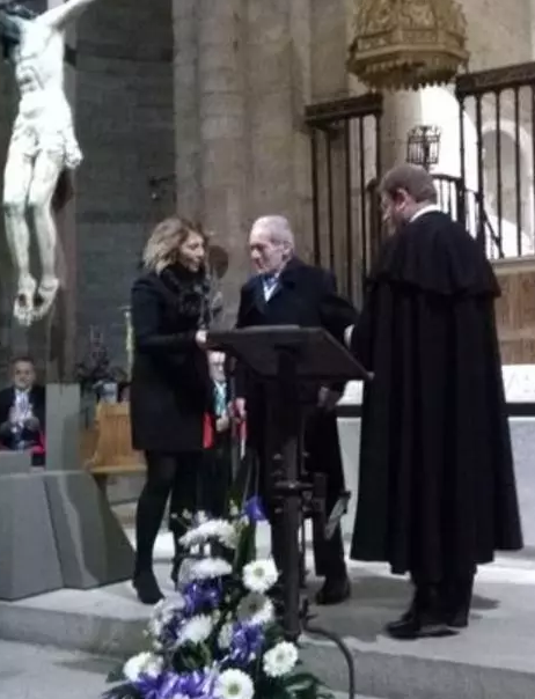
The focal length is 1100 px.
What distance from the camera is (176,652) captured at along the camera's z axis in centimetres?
306

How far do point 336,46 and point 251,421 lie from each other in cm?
621

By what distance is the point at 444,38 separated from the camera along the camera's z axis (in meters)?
7.96

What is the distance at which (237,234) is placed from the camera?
9181 mm

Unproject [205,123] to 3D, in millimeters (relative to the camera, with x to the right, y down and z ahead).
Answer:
(-533, -1949, 9371)

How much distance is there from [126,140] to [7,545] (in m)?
12.7

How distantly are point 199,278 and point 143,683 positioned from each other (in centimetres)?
185

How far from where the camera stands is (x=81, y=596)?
15.2 ft

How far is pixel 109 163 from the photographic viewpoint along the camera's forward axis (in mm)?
16472

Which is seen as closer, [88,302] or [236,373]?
[236,373]

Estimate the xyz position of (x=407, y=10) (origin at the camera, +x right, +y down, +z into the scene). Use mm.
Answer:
(1023, -2481, 7973)

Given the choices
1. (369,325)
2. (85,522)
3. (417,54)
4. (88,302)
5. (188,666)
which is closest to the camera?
(188,666)

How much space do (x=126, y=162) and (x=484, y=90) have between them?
9600 mm

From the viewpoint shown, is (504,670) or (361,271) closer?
(504,670)

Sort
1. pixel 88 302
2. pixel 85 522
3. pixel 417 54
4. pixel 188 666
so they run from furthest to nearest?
pixel 88 302 > pixel 417 54 > pixel 85 522 > pixel 188 666

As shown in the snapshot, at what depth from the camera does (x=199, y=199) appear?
9462 millimetres

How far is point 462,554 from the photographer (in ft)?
11.7

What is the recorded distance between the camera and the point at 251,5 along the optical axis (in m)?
9.53

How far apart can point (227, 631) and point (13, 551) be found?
74.7 inches

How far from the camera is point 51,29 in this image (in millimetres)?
5336

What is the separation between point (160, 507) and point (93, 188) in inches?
495

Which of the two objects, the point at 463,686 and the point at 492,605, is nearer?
the point at 463,686

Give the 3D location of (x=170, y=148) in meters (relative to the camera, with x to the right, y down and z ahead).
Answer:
(-1.50, -3.12, 16.88)
